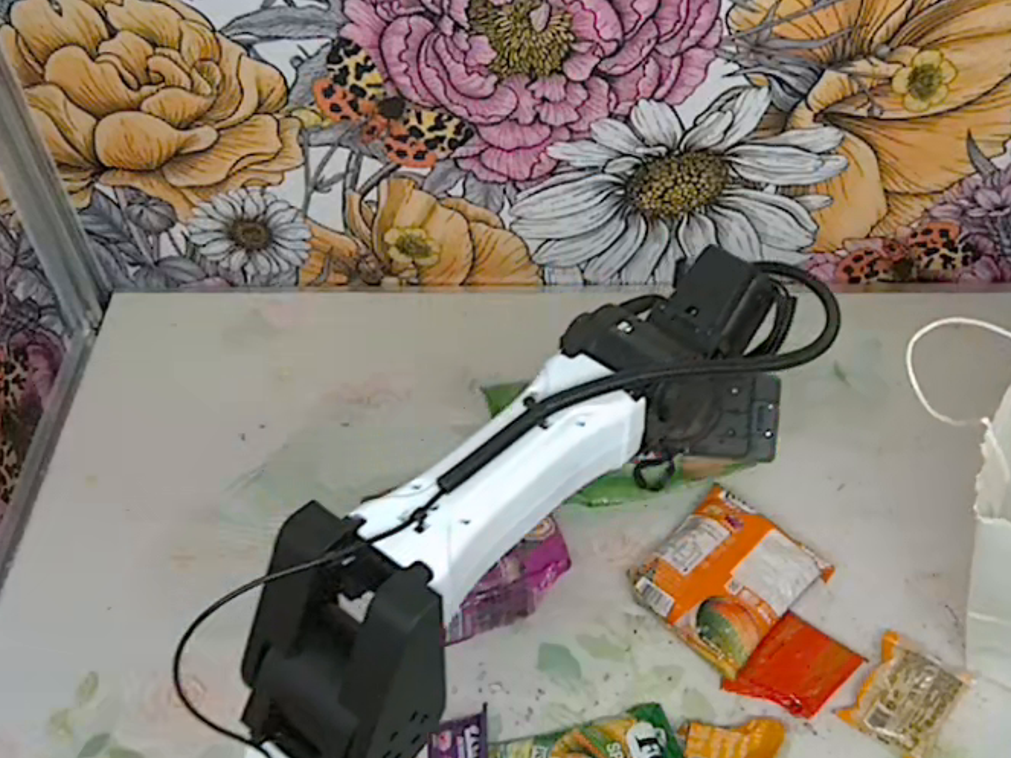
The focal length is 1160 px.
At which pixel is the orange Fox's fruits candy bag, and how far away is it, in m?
(725, 572), 0.981 m
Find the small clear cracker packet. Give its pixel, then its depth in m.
(903, 696), 0.933 m
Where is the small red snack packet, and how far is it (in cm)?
(793, 662), 94.3 cm
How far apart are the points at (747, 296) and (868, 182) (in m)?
0.48
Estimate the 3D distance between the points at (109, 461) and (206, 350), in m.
0.16
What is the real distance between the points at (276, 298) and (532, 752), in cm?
60.6
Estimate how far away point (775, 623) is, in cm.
96.5
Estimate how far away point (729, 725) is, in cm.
92.2
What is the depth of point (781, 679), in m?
0.93
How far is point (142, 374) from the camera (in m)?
1.16
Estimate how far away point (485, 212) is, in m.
1.19
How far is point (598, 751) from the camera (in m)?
0.88
